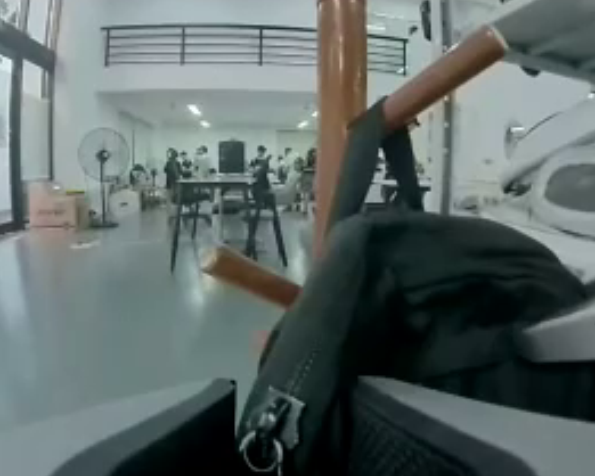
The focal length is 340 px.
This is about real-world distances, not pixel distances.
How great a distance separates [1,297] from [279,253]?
7.314 ft

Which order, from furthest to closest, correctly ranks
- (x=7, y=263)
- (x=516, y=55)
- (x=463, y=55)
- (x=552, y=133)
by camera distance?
(x=7, y=263) → (x=516, y=55) → (x=552, y=133) → (x=463, y=55)

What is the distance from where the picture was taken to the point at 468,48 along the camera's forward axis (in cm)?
12.9

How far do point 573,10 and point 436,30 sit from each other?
29.4 cm

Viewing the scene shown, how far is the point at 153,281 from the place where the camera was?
248.1 centimetres

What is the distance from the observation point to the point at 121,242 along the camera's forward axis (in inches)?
140.32

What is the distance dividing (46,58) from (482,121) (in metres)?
6.594

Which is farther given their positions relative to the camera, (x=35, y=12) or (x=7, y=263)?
(x=35, y=12)

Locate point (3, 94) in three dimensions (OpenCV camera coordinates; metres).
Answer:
(-3.690, -1.759, 3.297)

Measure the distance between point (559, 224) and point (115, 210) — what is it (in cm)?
553.8

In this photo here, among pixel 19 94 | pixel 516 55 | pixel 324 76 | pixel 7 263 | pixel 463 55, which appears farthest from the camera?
pixel 19 94

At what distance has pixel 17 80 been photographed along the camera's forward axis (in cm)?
351.3

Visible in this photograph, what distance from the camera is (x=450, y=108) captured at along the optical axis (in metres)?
0.695

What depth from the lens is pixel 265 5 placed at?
17.288 feet

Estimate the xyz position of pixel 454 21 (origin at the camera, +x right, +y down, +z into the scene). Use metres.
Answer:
(0.365, -0.491, 0.668)

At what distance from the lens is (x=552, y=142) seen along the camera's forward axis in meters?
0.502

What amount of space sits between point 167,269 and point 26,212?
297.7cm

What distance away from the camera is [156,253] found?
321.4 centimetres

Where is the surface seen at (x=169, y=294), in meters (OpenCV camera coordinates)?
(-0.856, 0.391, 2.231)

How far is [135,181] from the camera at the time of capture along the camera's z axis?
5.216 meters

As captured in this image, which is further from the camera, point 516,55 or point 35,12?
point 35,12

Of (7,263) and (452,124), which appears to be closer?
(452,124)

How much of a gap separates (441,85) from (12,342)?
83.40 inches
